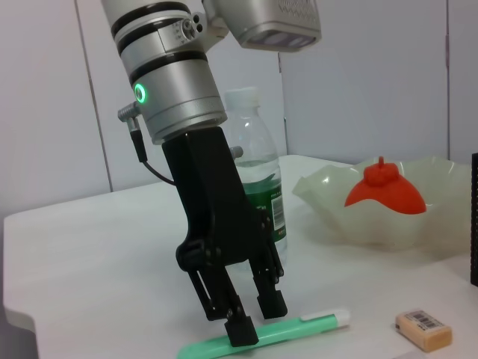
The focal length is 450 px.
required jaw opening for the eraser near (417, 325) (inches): 0.9
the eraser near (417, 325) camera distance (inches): 12.1
